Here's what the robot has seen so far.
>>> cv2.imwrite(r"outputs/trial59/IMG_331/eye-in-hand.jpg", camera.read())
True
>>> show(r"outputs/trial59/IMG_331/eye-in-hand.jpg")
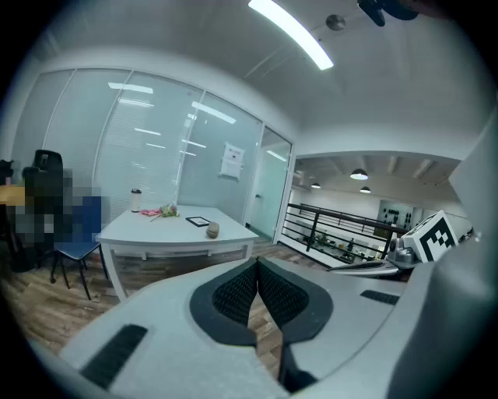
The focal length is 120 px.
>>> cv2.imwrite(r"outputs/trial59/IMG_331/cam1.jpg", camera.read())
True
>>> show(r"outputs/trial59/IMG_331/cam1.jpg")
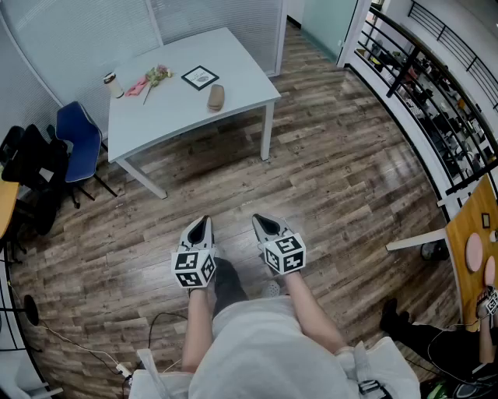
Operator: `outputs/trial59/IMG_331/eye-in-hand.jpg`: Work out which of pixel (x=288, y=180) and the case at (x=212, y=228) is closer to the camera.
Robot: The case at (x=212, y=228).
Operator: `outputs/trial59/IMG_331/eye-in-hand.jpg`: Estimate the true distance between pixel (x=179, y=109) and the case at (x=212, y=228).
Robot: About 1.56 metres.
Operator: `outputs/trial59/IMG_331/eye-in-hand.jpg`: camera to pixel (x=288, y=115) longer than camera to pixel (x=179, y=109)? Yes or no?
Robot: Yes.
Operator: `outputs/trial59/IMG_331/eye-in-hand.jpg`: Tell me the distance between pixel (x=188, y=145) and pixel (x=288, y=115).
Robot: About 2.20 metres.
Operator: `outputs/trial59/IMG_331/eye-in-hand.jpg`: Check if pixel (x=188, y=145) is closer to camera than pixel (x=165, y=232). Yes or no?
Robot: No.
